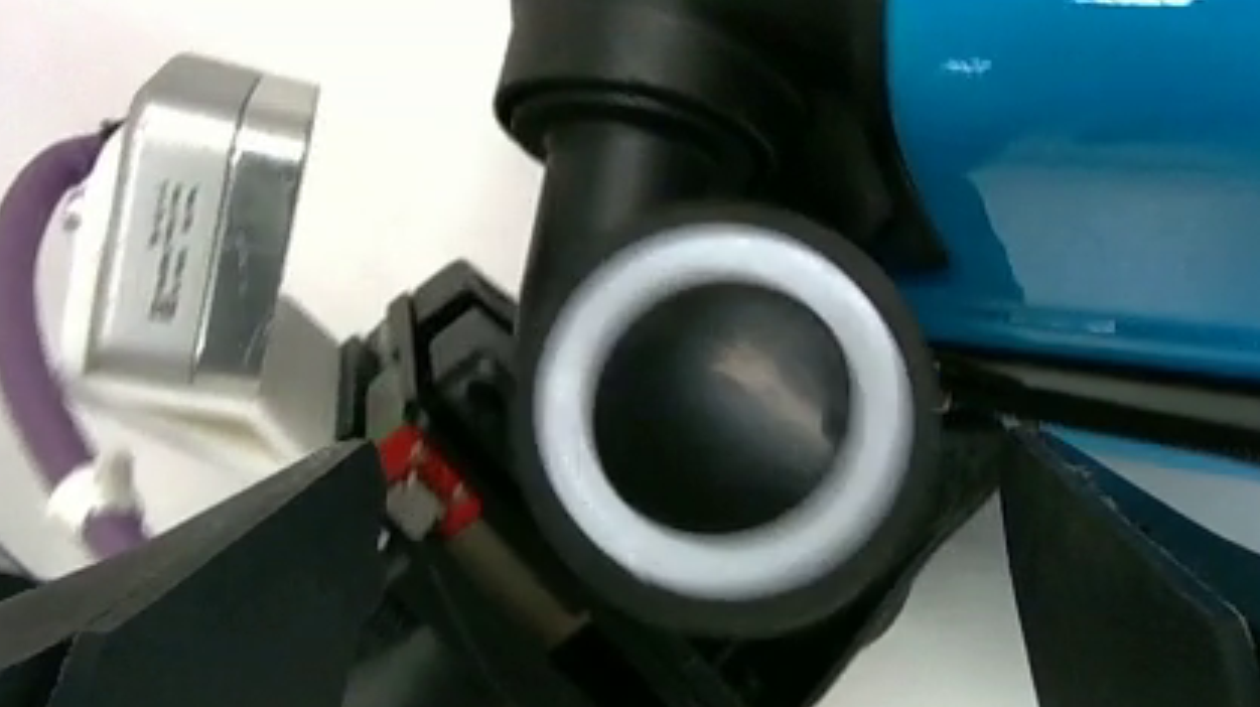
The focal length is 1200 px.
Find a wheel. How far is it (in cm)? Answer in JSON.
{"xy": [729, 406], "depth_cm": 15.4}
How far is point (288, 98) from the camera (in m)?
0.174
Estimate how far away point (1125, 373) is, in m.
0.234
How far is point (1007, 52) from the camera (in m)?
0.158
